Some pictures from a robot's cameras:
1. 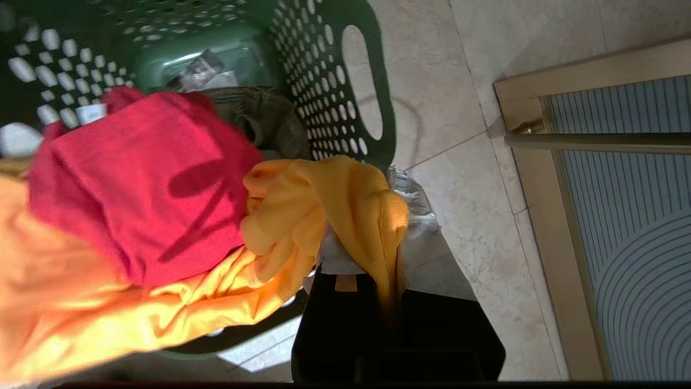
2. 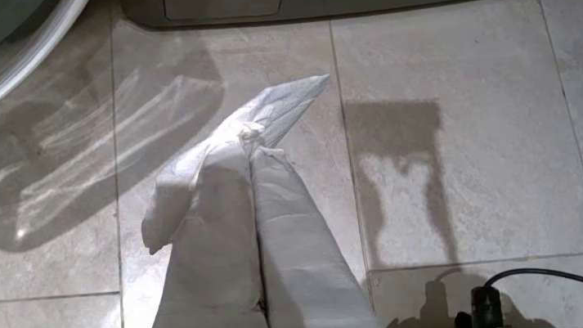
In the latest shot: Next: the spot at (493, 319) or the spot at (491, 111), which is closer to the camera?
The spot at (493, 319).
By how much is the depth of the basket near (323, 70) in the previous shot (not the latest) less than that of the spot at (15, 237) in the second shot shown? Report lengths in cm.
29.6 cm.
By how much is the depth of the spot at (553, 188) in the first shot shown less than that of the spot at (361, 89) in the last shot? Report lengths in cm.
14.9 cm.
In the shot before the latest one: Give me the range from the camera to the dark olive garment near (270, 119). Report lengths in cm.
Around 55.9 cm.
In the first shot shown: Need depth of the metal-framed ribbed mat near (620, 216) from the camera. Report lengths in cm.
Around 57.0 cm.
